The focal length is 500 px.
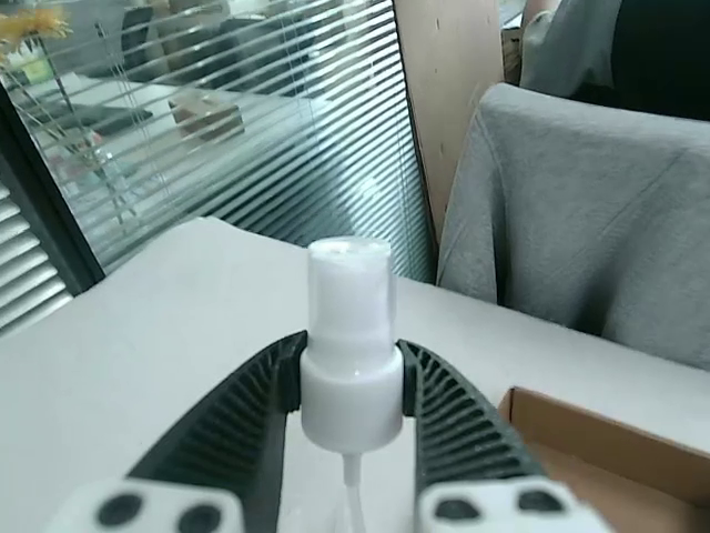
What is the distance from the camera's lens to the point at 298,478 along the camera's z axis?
407mm

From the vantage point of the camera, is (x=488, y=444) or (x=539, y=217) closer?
(x=488, y=444)

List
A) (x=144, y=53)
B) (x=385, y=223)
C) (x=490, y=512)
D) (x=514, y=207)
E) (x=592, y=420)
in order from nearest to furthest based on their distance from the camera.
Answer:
(x=490, y=512) → (x=592, y=420) → (x=514, y=207) → (x=144, y=53) → (x=385, y=223)

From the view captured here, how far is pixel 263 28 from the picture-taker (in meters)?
0.788

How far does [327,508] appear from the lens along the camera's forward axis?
1.256 ft

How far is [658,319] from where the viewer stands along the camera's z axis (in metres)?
0.422

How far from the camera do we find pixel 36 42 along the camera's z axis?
0.560 meters

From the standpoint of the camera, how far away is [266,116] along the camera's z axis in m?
0.842

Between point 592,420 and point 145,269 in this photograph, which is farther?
point 145,269

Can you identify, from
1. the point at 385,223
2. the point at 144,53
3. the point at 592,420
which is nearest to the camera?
the point at 592,420

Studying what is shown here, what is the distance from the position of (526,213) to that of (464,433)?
0.395m

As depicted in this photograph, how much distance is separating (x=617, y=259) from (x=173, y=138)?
0.587 m

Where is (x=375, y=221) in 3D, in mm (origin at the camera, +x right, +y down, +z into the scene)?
(59, -88, 1133)

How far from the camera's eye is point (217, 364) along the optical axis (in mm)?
508

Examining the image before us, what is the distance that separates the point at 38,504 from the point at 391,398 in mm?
429

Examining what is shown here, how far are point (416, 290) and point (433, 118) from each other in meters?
0.578

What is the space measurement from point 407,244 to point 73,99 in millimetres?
812

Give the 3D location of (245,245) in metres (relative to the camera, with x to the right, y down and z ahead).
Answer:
(-0.138, -0.019, 0.671)

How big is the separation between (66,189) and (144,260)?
0.129 meters

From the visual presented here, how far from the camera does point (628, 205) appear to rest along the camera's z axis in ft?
1.283

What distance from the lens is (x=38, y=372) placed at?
0.541 metres

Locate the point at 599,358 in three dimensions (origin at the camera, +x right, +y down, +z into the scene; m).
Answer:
(0.220, 0.086, 0.445)
